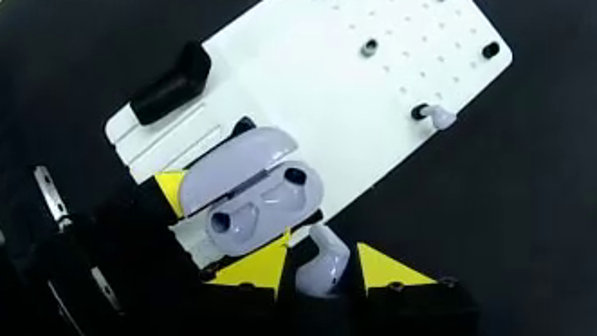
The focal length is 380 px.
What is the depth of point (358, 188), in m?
0.268
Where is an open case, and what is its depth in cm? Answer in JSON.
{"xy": [244, 197], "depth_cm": 13.5}
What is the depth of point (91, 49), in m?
0.266
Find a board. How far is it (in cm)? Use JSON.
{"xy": [358, 44], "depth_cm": 28.1}
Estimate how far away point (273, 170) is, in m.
0.136
